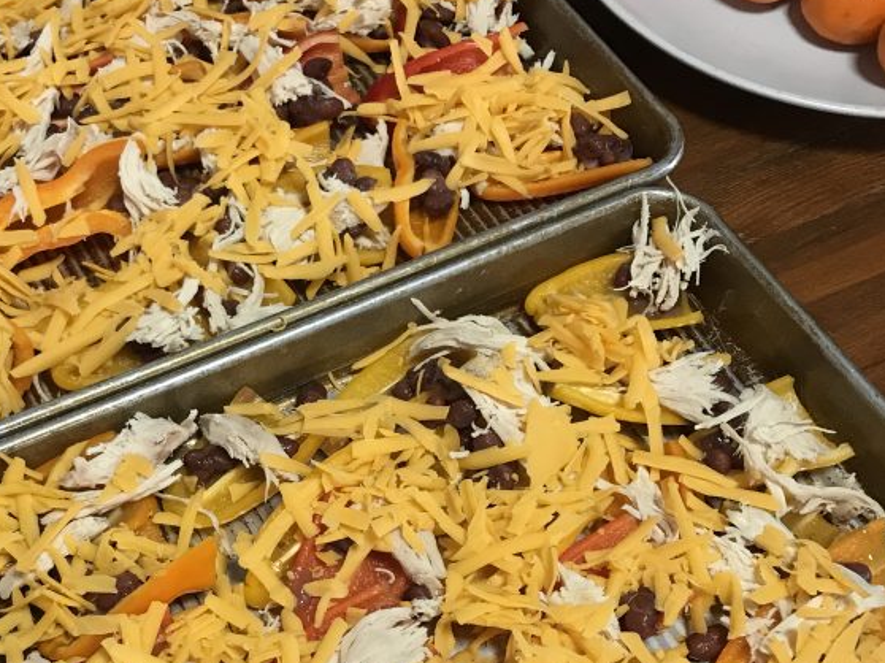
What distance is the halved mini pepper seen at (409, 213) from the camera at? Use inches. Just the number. 24.7
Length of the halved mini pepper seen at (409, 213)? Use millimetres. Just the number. 79
